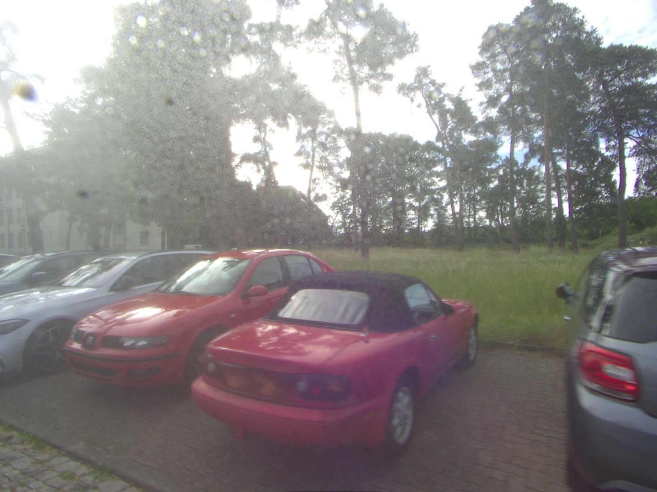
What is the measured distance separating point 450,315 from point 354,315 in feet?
3.49

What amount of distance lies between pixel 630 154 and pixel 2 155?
171 feet

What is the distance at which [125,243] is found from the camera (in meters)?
62.6

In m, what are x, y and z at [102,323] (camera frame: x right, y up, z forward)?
(-2.36, -0.78, 4.22)

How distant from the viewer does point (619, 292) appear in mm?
2293

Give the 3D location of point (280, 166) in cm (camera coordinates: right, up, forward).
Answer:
(-180, 287, 1521)

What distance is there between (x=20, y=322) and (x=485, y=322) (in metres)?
6.30

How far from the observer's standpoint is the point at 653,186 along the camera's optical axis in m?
35.6

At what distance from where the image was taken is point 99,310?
4.77 meters

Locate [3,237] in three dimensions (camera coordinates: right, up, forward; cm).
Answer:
(-5129, 125, 6405)

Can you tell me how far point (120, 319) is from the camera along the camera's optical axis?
424 centimetres

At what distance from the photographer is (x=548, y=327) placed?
565 centimetres

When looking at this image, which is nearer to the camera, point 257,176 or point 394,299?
point 394,299

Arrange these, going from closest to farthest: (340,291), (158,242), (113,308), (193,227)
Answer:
(340,291) < (113,308) < (193,227) < (158,242)

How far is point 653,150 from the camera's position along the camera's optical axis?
121ft

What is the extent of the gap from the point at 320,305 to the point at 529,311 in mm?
4881

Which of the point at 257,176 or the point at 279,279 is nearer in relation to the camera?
the point at 279,279

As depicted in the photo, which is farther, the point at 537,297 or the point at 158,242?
the point at 158,242

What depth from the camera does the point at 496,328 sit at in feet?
19.5

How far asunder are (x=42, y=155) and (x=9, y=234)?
138ft

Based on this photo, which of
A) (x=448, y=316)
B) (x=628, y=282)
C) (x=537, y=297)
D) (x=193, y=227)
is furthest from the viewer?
(x=193, y=227)

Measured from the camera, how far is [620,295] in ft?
7.78

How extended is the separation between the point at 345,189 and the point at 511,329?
55.1 meters
